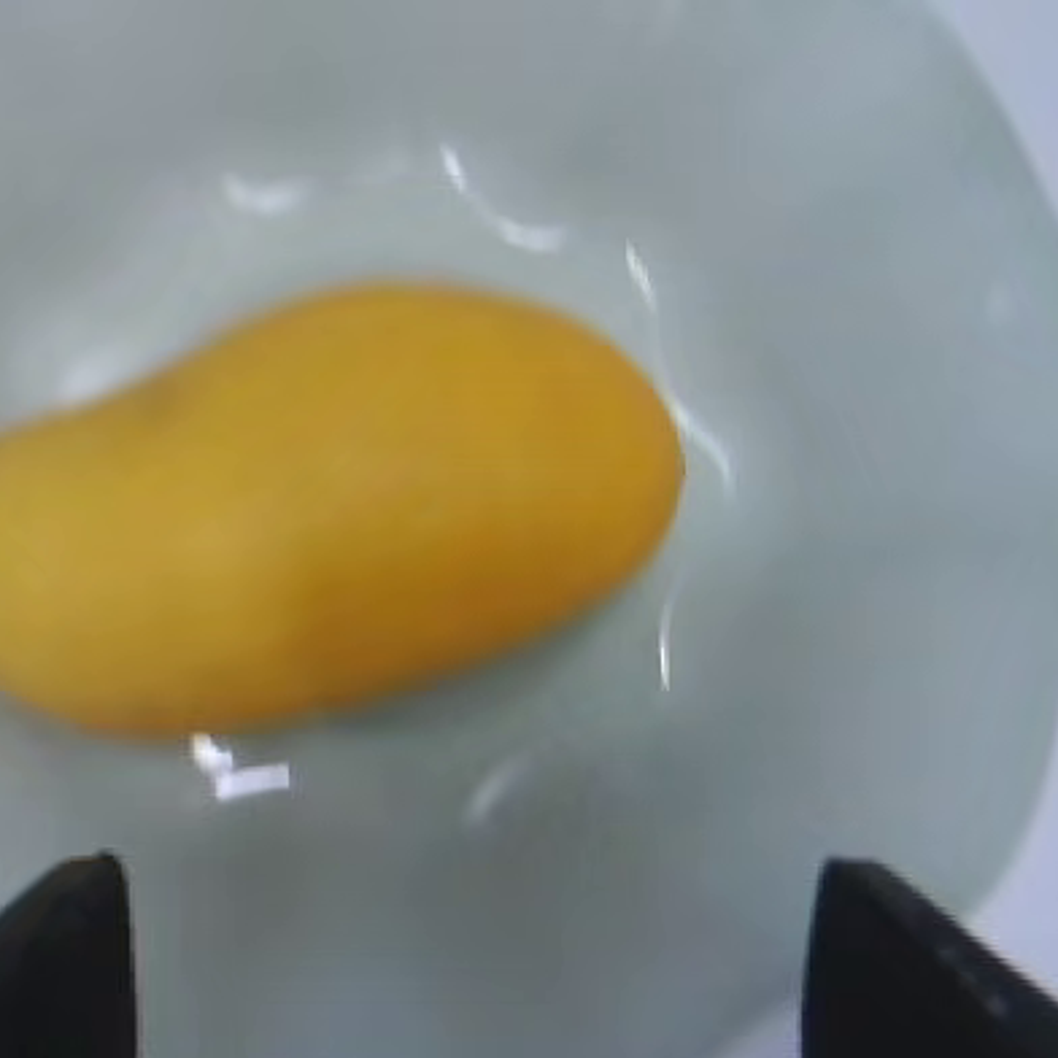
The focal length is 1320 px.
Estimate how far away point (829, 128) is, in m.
0.225
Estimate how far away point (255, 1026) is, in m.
0.226
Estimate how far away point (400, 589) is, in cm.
18.3
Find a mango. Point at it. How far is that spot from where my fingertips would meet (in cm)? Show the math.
Where the fingertips would meet: at (468, 990), depth ≈ 12.0 cm
Mango: at (387, 484), depth ≈ 17.8 cm
Ahead = object depth − fingertip depth = 17.8 − 12.0 = 5.8 cm
Right of the fingertips ≈ -1.0 cm
Down from the fingertips ≈ -5.1 cm
Distance = √(ahead² + right² + down²) = √(5.8² + (-1.0)² + (-5.1)²) = 7.8 cm
